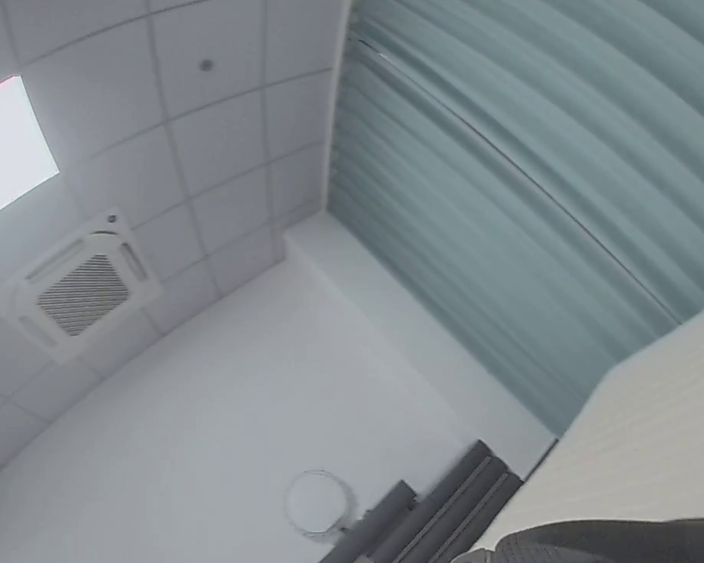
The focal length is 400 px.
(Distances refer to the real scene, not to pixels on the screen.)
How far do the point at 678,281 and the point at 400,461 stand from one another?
93.75 inches

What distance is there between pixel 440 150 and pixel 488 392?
1839 mm

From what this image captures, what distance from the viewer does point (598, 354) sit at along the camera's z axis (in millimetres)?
1980

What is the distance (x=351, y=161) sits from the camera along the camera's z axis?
311.8 cm

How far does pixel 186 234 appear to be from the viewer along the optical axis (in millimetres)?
2888

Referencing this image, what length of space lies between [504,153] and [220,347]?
2668 mm

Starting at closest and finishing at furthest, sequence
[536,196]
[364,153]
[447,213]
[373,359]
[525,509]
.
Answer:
1. [525,509]
2. [536,196]
3. [447,213]
4. [364,153]
5. [373,359]

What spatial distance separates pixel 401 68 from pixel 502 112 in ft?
2.385

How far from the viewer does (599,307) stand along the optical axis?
1840 mm

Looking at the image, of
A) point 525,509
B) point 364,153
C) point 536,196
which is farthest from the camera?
point 364,153

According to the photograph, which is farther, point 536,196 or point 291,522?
point 291,522

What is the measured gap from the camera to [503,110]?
1818 mm

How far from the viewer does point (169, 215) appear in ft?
8.736

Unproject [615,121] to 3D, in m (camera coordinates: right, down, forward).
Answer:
(1.020, -0.712, 1.368)

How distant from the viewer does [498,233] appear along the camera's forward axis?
2.222m

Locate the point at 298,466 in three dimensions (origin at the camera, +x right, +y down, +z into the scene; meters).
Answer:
(-0.466, 1.372, 2.918)

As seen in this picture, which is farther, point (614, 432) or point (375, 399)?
point (375, 399)

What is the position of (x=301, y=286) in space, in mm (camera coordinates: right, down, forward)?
(-454, 38, 3727)

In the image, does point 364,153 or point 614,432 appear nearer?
point 614,432

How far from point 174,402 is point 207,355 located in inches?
18.34

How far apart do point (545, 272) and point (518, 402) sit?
1.315 meters

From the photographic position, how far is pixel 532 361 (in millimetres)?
2498

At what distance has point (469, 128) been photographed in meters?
2.042
